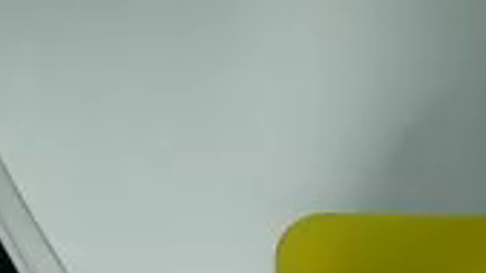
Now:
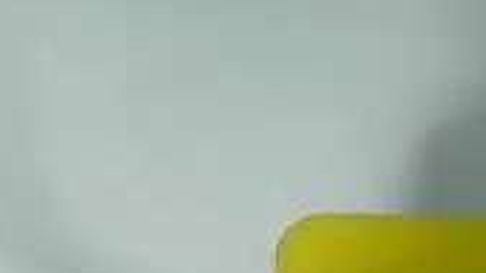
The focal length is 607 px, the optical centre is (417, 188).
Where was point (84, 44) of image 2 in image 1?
[332, 29]
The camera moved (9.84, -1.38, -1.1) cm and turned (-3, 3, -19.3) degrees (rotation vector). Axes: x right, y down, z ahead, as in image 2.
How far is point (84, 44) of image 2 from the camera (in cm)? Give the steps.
Same point in image 1: (332, 29)
Lens distortion: too large to triangulate
Depth ~ 18.2 cm
